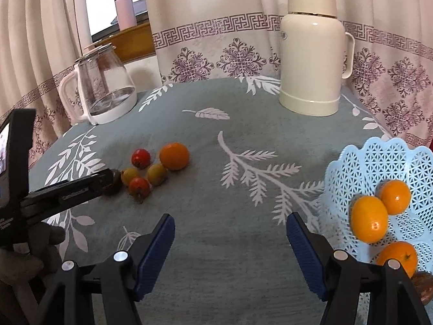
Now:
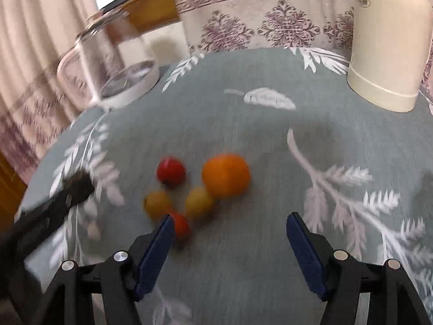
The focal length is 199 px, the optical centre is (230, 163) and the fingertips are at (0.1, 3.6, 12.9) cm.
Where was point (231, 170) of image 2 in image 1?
[177, 153]
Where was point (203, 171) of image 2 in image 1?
[160, 155]
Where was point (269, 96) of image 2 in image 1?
[213, 112]
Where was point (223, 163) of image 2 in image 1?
[172, 148]
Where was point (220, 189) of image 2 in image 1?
[169, 165]
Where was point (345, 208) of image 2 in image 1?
[251, 173]
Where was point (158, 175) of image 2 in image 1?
[132, 161]
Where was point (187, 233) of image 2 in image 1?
[147, 192]
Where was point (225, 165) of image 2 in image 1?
[173, 149]
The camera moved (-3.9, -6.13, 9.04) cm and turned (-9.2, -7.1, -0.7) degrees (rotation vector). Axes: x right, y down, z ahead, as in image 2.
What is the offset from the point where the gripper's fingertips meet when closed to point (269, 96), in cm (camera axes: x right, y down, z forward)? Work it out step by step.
Same point in image 1: (213, 112)
Lens distortion: too large to triangulate
Depth by eye ≈ 25.2 cm
Right of the camera ≈ 5.2 cm
Down from the camera ≈ -9.0 cm
From the fingertips = (right, down, depth) - fingertips = (5.2, -9.0, 25.2) - (0.1, 3.6, 12.9) = (5.1, -12.6, 12.3) cm
Would the fingertips close on that exact spot? no
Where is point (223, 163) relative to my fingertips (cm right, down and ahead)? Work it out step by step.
Same point in image 1: (172, 148)
Lens distortion: small
With the camera's turn undone = (172, 148) rotated by (9.2, 7.1, 0.7) degrees = (197, 115)
Parallax in y = 115 - 163 = -48 px
Pixels from centre = 115 - 163 = -48 px
Depth = (focal length × move down - pixels from centre × move ahead) / parallax = (199 × (-6.13) - (-48) × 9.04) / (-48) = (-1219.87 - (-433.92)) / (-48) = -785.95 / (-48) = 16.4 cm
Right of the camera = (x - centre x) × depth / focal length = (223 - 230) × 16.4 / 199 = -0.6 cm
Down from the camera = (y - centre y) × depth / focal length = (163 - 163) × 16.4 / 199 = 0.0 cm
From the fingertips = (right, down, depth) - fingertips = (-0.6, 0.0, 16.4) - (0.1, 3.6, 12.9) = (-0.7, -3.6, 3.5) cm
Would the fingertips close on that exact spot? no
